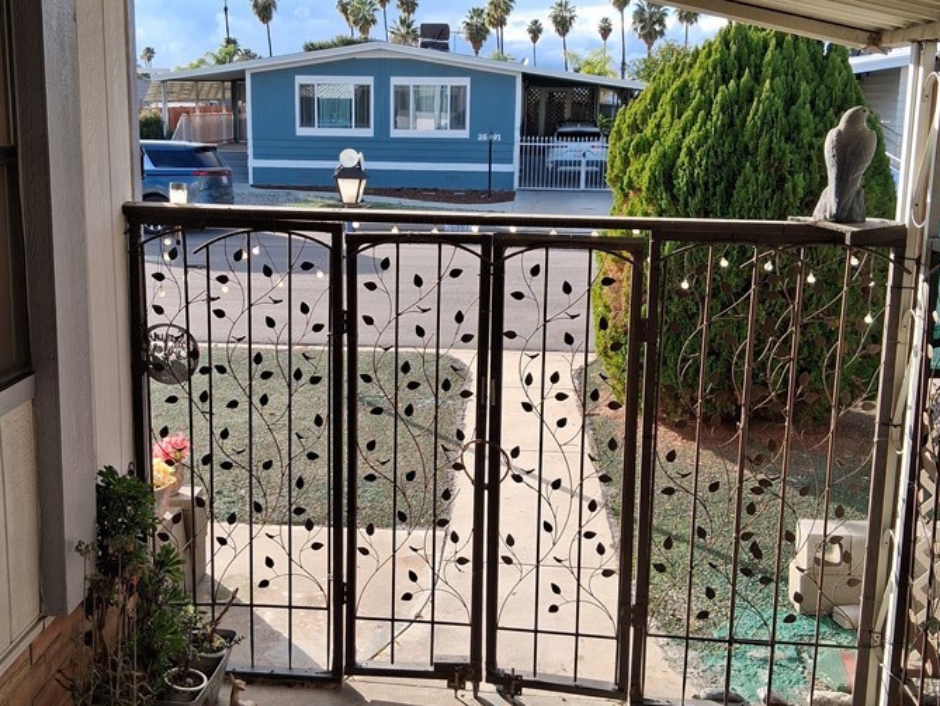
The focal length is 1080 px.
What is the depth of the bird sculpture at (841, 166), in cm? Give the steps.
Edges: (855, 106), (837, 224)
True span ≈ 31.7 cm
Span in the image = √((855 − 837)² + (224 − 106)²) = 119 px
Distance = focal length × true span ÷ span in the image = 1080 × 31.7 ÷ 119 = 287.7 cm
